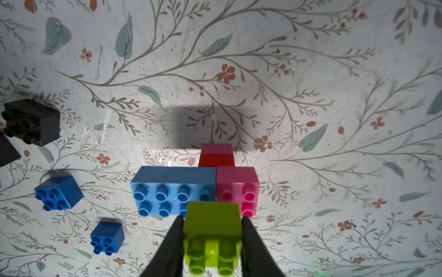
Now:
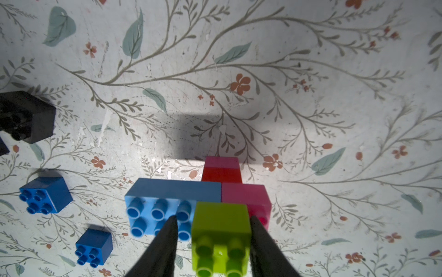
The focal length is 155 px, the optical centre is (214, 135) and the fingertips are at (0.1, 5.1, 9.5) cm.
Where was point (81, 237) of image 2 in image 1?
[94, 229]
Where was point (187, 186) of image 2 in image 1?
[185, 172]
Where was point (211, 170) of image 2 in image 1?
[206, 156]
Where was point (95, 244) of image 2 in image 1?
[108, 235]
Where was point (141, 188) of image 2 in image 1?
[144, 175]
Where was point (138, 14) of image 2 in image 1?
[126, 17]
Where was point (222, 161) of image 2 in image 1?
[216, 147]
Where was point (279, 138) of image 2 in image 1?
[266, 120]
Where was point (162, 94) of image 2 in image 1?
[155, 89]
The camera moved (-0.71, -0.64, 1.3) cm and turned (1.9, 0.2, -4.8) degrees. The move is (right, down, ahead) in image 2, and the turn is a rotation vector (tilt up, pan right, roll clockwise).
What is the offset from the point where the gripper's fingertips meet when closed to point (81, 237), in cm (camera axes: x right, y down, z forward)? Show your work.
Same point in image 1: (94, 229)
Lens distortion: small
With the camera's turn undone = (94, 229) rotated by (-1.9, -0.2, 4.8) degrees = (83, 226)
Shift in y = 226 - 237 = -11 px
Pixels from centre = 226 - 135 = 91 px
Depth = (focal length * move down - pixels from centre * move ahead) / shift = (155 * (-0.64) - 91 * 1.3) / (-11) = (-99.2 - 118.3) / (-11) = -217.5 / (-11) = 19.8 cm
Right of the camera ~ -17.1 cm
Down from the camera ~ 12.2 cm
From the fingertips = (right, down, depth) - fingertips = (-17.1, 12.2, 19.8) - (0.1, 5.1, 9.5) = (-17.2, 7.1, 10.3) cm
Would closing now pinch that exact spot? no
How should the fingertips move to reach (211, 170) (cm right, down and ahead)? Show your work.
Same point in image 1: (206, 156)
Lens distortion: small, but non-square pixels can throw off triangulation
Estimated depth ~ 13.4 cm
Right of the camera ~ -0.3 cm
Down from the camera ~ 2.8 cm
From the fingertips = (right, down, depth) - fingertips = (-0.3, 2.8, 13.4) - (0.1, 5.1, 9.5) = (-0.4, -2.3, 3.9) cm
Would closing now pinch that exact spot? no
